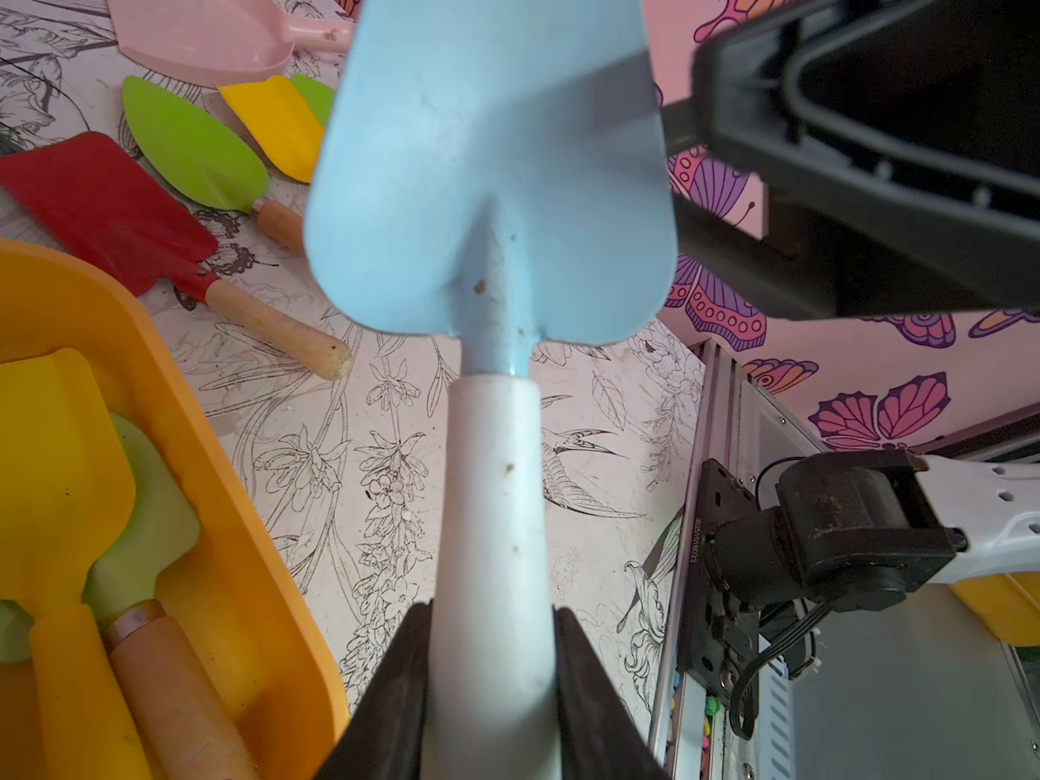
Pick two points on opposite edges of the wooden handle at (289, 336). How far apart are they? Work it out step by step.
Physical span ~ 9.0 cm
Endpoints: (206, 293), (348, 367)
Span in the image = sqrt((348 - 206)**2 + (367 - 293)**2) = 160 px
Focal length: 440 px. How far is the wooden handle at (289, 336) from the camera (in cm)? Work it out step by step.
Depth = focal length * physical span / span in the image = 440 * 9.0 / 160 = 24.8 cm
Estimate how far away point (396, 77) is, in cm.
6.7
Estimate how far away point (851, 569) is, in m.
0.273
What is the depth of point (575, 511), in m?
0.329
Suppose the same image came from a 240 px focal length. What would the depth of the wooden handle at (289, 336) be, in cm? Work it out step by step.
Depth = focal length * physical span / span in the image = 240 * 9.0 / 160 = 13.5 cm
